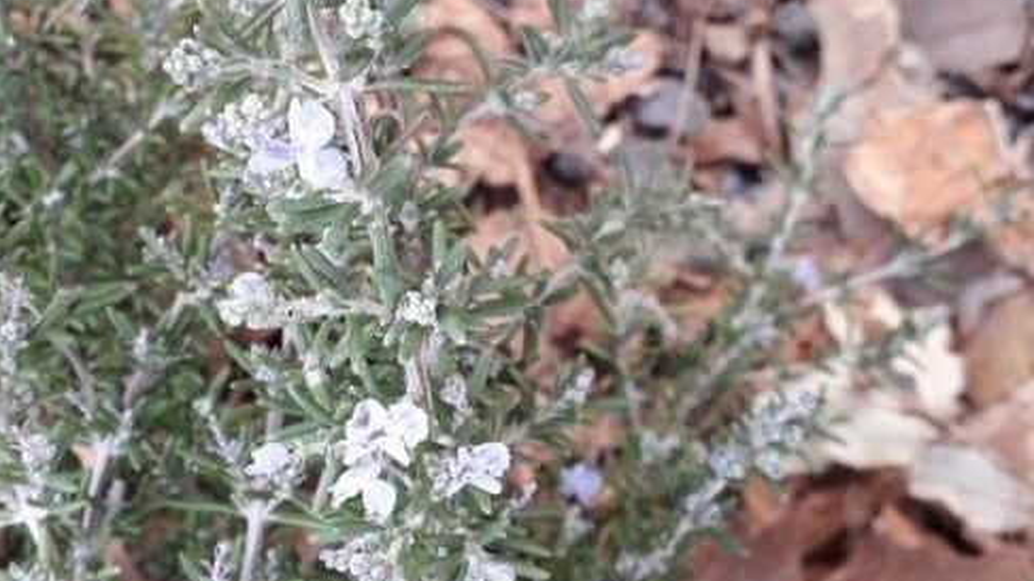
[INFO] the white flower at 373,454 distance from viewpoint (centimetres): 40.0
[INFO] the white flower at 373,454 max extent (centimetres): 1.8
